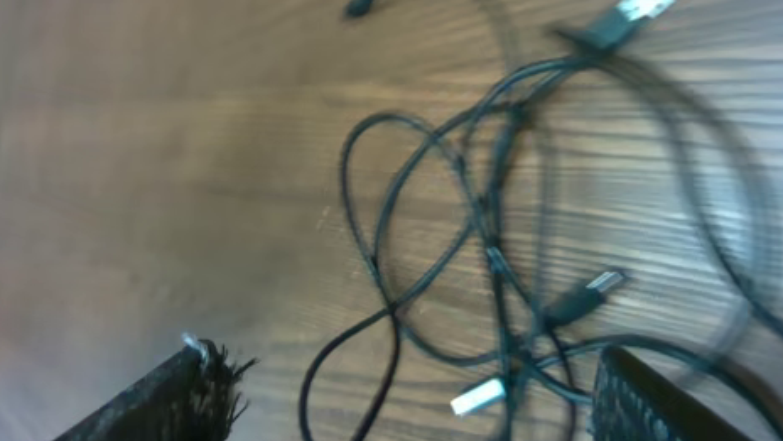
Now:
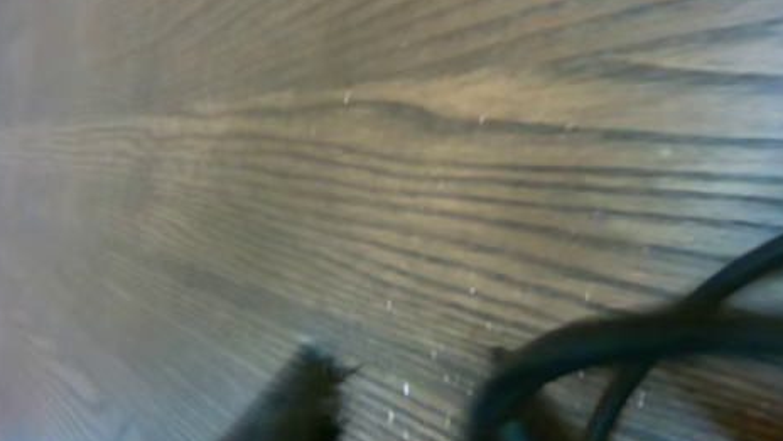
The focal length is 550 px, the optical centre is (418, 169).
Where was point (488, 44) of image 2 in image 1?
[364, 71]
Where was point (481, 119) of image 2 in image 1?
[360, 99]
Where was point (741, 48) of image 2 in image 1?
[435, 77]
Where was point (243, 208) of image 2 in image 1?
[246, 146]
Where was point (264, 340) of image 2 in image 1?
[256, 209]
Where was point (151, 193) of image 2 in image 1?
[180, 145]
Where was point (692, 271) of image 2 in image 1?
[418, 146]
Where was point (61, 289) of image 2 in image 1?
[92, 218]
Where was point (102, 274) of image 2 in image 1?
[135, 199]
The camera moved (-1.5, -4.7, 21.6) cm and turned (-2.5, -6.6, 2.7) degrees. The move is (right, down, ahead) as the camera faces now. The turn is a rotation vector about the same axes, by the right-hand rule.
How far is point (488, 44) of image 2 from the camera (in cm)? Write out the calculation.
In image 1: (364, 71)
Lens distortion: small
With the camera's turn undone = (364, 71) rotated by (2.5, 6.6, -2.7) degrees = (422, 48)
Disparity in x = 422 − 488 = -66 px
Pixels from centre = 422 − 418 = 4 px
Depth = (focal length × move right − pixels from centre × move ahead) ÷ disparity = (550 × (-1.5) − 4 × 21.6) ÷ (-66) = (-825 − 86.4) ÷ (-66) = -911.4 ÷ (-66) = 13.8 cm
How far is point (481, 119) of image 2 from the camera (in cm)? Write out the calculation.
In image 1: (360, 99)
Lens distortion: small
With the camera's turn undone = (360, 99) rotated by (2.5, 6.6, -2.7) degrees = (420, 76)
Disparity in x = 420 − 481 = -61 px
Pixels from centre = 420 − 418 = 2 px
Depth = (focal length × move right − pixels from centre × move ahead) ÷ disparity = (550 × (-1.5) − 2 × 21.6) ÷ (-61) = (-825 − 43.2) ÷ (-61) = -868.2 ÷ (-61) = 14.2 cm
